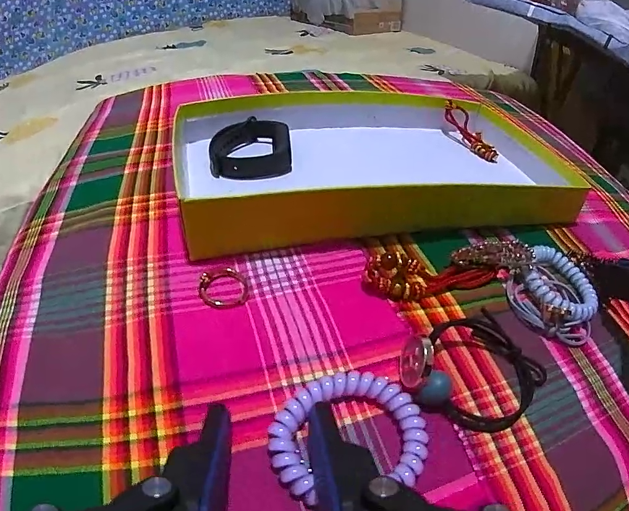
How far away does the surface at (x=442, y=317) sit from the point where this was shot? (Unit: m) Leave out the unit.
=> 0.163
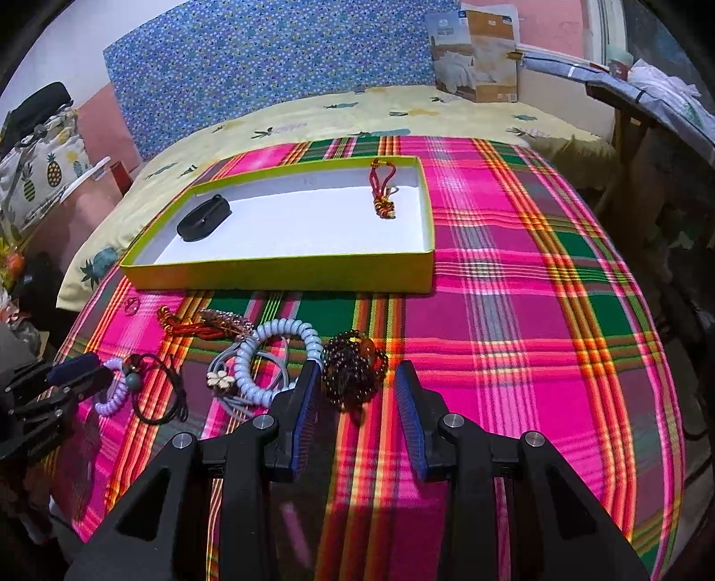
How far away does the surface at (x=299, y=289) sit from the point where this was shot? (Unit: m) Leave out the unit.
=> 0.178
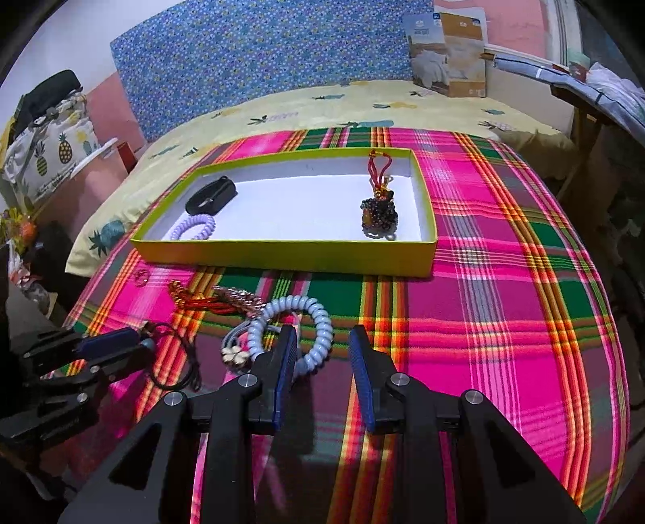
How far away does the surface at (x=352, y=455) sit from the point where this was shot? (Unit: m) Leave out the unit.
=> 0.097
